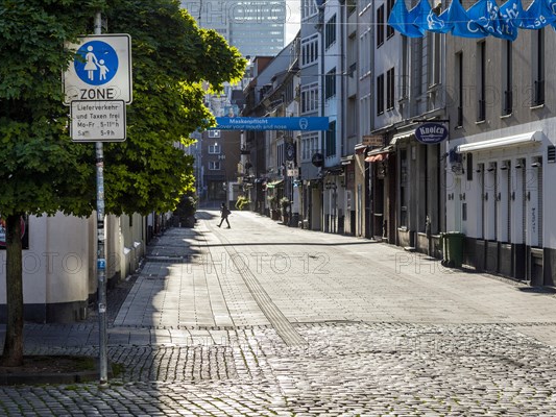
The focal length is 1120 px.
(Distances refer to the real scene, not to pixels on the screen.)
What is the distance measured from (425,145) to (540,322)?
1915 centimetres

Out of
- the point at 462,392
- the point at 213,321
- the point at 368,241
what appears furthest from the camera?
the point at 368,241

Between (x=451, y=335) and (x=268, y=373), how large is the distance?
14.1ft

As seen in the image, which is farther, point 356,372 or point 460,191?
point 460,191

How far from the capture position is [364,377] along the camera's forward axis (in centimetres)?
1160

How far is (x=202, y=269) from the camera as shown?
29.7 meters

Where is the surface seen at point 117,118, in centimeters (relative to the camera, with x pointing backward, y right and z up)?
(-1124, -161, 90)

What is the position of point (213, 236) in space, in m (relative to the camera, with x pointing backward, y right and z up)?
(-52.91, -3.05, -1.31)

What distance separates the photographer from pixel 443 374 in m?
11.8

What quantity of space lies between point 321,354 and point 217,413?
13.6ft

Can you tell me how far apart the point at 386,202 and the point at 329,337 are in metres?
28.4

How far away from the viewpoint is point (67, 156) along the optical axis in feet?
36.8

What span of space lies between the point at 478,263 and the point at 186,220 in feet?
131

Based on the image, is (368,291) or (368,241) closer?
(368,291)

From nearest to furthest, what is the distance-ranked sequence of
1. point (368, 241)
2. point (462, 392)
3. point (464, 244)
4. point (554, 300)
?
point (462, 392) < point (554, 300) < point (464, 244) < point (368, 241)

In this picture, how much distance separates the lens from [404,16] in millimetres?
20978

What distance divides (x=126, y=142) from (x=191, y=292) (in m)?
10.9

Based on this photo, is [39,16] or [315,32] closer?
[39,16]

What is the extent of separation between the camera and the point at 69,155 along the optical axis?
11.3 meters

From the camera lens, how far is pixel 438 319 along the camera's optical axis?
1757 centimetres

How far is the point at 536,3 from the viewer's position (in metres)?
18.1

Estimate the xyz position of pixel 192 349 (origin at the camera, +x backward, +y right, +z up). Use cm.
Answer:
(-1402, -107, -177)

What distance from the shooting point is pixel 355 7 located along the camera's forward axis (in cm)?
5322
